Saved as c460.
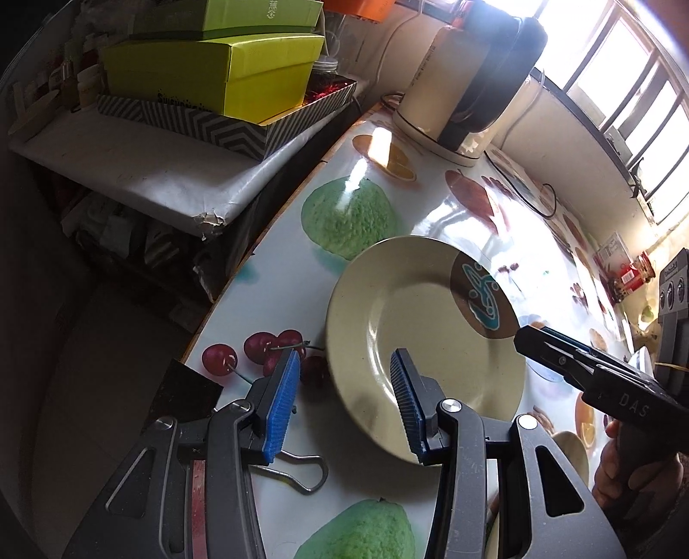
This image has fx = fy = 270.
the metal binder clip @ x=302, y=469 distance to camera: 11.0 cm.
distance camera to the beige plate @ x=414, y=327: 15.8 cm.
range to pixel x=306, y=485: 10.6 cm.
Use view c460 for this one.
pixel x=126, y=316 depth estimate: 43.8 cm.
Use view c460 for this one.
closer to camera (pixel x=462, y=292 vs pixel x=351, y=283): Pixel x=351, y=283.
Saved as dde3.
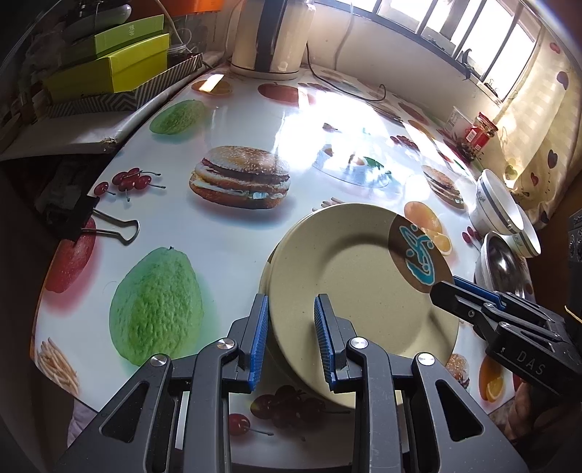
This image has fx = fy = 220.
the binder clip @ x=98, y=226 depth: 14.5 cm.
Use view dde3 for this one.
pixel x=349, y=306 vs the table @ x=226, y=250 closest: Pixel x=349, y=306.
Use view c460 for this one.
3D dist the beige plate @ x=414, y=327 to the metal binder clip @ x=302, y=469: 10.5 cm.
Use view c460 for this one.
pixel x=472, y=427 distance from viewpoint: 6.3 cm.
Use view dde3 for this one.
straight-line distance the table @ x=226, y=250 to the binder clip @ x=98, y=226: 12.7 cm.
